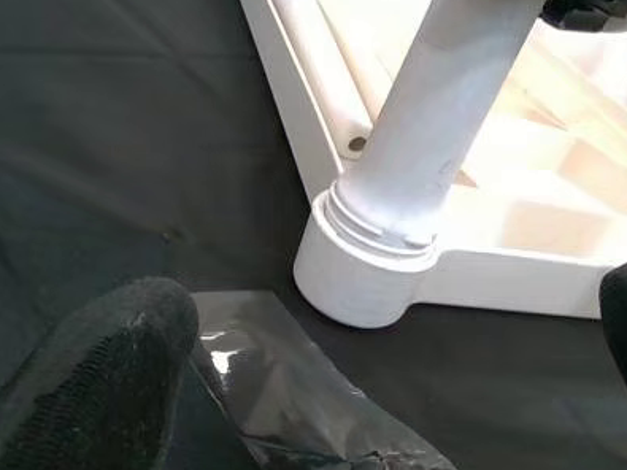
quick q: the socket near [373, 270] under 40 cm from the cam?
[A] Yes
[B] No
A
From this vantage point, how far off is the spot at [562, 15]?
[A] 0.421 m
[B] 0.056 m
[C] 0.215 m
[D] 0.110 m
C
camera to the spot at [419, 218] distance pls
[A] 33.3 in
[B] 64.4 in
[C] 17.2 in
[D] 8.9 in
D
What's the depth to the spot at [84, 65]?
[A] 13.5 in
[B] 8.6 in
A
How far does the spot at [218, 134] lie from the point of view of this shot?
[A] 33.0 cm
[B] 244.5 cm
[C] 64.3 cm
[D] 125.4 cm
A
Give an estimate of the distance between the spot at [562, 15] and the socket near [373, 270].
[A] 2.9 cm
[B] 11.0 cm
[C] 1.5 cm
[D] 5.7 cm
B
